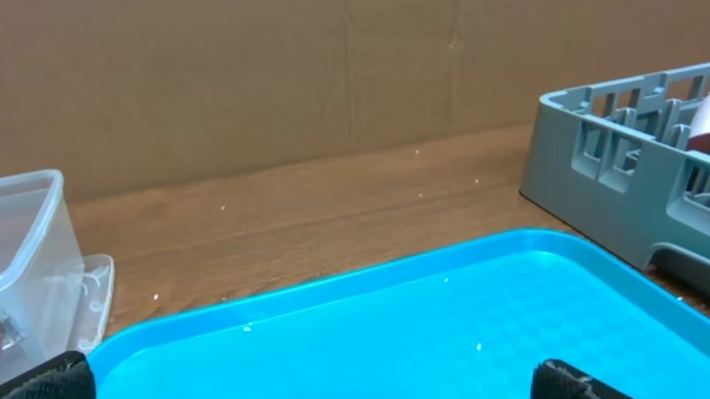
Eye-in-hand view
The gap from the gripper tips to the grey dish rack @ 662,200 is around 14.4 inches.
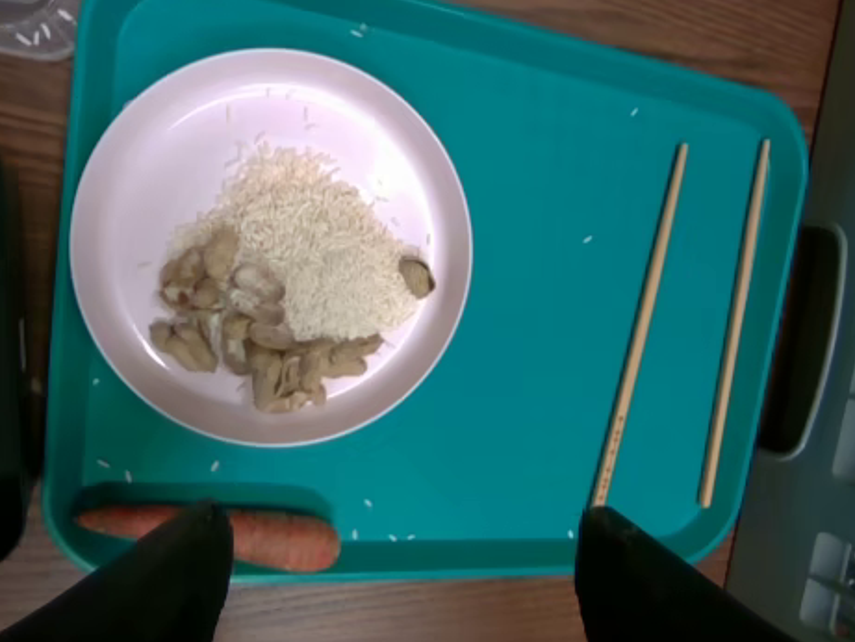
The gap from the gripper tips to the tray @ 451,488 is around 10.4 inches.
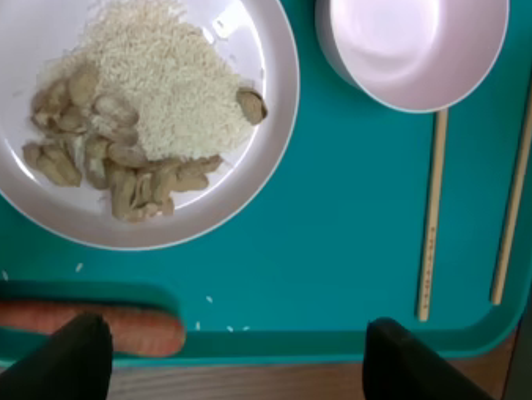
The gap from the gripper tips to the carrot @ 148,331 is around 8.9 inches.
